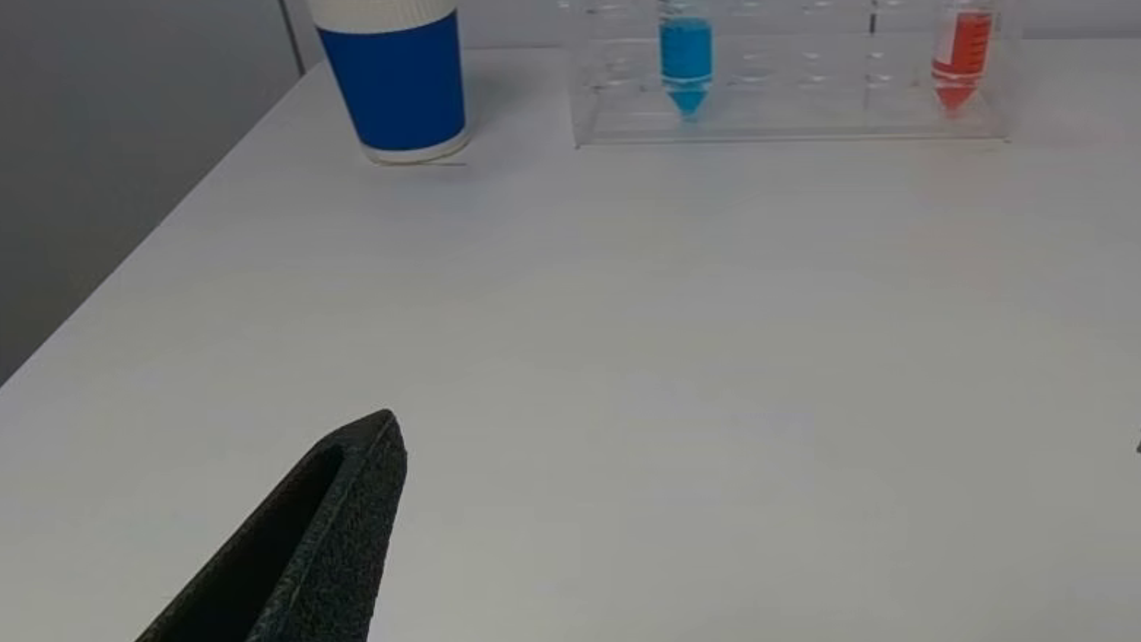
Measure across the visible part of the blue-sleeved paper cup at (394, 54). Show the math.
Physical size ≈ 6.3 cm
Opposite edges: (331, 59), (459, 49)
Apparent size = √((459 - 331)² + (59 - 49)²) = 128 px
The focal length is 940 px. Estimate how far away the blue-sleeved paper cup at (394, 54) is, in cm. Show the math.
Distance = focal length · physical size / apparent size = 940 · 6.3 / 128 = 46.3 cm
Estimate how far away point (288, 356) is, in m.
0.37
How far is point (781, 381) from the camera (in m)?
0.35
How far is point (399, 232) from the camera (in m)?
0.45
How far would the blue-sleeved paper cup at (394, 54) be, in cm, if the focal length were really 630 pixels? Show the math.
Distance = focal length · physical size / apparent size = 630 · 6.3 / 128 = 31.0 cm
